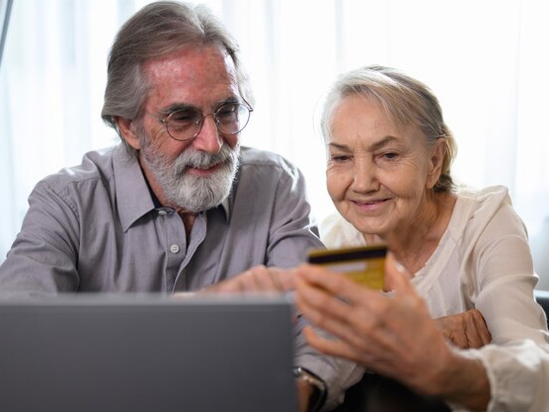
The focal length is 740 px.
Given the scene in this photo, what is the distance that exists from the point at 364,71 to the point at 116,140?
29.6 inches

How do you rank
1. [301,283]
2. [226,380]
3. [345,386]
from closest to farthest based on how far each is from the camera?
[226,380]
[301,283]
[345,386]

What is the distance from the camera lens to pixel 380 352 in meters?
1.01

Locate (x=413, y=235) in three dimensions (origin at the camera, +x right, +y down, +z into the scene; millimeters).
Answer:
(333, 71, 1780)

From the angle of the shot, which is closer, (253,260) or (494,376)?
(494,376)

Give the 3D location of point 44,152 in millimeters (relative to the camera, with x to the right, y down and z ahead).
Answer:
(-1006, -234, 3228)

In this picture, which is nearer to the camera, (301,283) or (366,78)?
(301,283)

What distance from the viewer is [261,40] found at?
313cm

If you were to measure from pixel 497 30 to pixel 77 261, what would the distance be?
2.06 meters

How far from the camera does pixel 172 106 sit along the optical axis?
67.0 inches

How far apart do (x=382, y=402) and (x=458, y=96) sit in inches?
82.2

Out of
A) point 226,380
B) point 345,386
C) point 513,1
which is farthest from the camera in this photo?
point 513,1

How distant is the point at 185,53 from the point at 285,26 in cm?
147

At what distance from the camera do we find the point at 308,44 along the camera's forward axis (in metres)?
3.11

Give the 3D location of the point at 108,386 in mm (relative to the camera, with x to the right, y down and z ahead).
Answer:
(-191, 207, 845)

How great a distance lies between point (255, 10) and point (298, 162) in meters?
0.67

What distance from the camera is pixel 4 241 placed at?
10.7 feet

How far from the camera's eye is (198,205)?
173 centimetres

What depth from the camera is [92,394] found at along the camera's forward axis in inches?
33.4

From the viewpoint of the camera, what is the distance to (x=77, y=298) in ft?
2.71

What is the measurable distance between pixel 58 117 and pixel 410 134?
2.01 m

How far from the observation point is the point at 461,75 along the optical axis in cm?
306

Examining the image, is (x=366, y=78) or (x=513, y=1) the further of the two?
(x=513, y=1)
